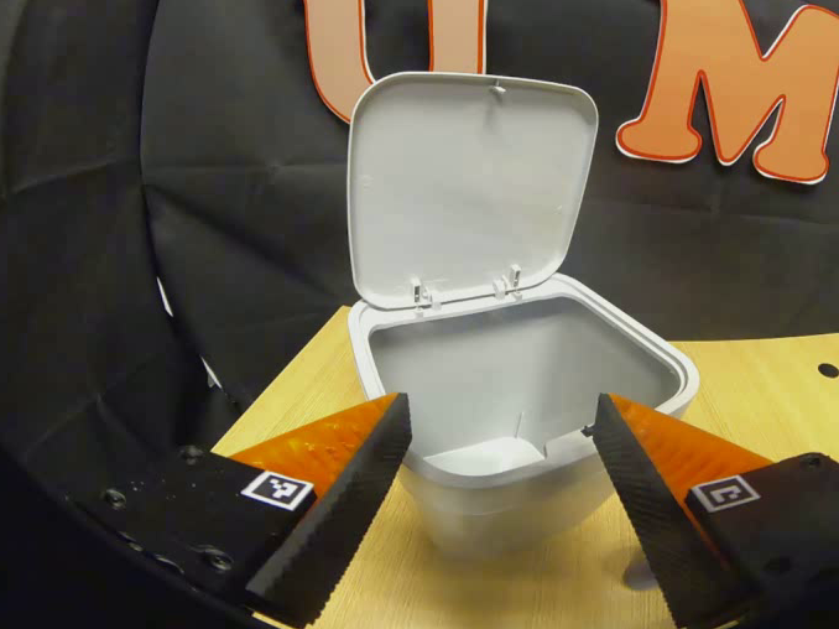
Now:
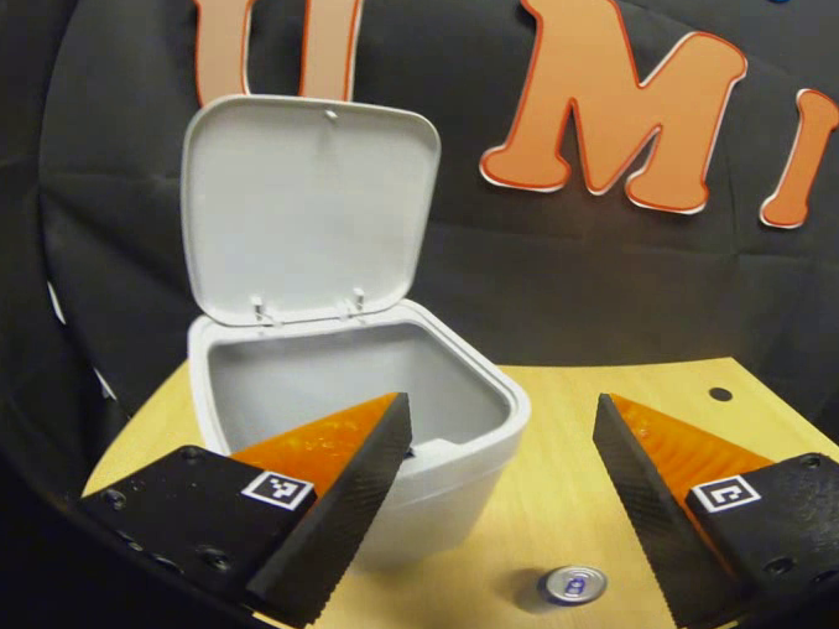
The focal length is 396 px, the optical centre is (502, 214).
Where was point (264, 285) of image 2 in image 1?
[424, 265]
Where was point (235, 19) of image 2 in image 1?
[348, 4]
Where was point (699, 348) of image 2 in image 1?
[814, 322]
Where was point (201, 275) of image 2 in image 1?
[360, 258]
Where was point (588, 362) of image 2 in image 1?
[712, 336]
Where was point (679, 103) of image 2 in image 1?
[799, 74]
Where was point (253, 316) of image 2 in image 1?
[411, 298]
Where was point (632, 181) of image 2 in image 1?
[759, 151]
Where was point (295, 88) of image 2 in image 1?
[423, 69]
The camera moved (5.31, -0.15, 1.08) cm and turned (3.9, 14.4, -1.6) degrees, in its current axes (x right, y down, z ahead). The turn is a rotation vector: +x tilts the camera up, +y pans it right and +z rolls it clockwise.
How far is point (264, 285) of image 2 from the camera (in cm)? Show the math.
In image 1: (424, 265)
Lens distortion: too large to triangulate
Depth by eye ≈ 27.8 cm
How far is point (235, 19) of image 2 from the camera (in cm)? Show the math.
In image 1: (348, 4)
Lens distortion: too large to triangulate
Depth by eye ≈ 38.6 cm
